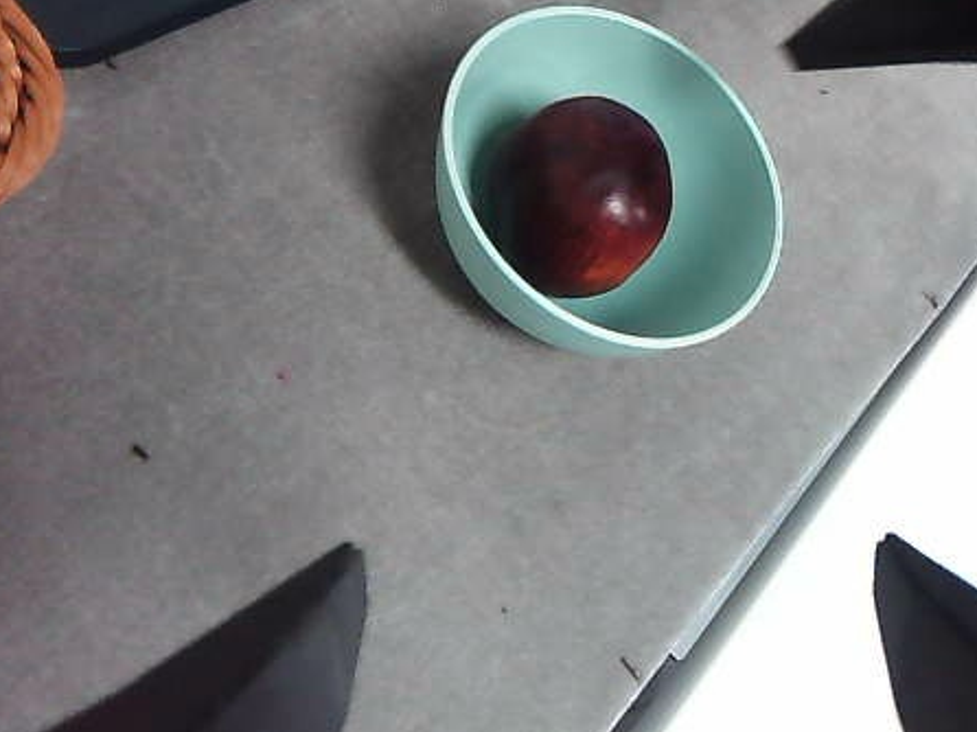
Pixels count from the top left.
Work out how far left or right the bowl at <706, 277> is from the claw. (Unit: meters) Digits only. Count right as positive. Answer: +0.028
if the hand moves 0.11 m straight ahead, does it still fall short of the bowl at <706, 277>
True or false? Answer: true
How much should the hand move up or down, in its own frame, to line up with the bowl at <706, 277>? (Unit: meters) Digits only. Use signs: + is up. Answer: -0.034
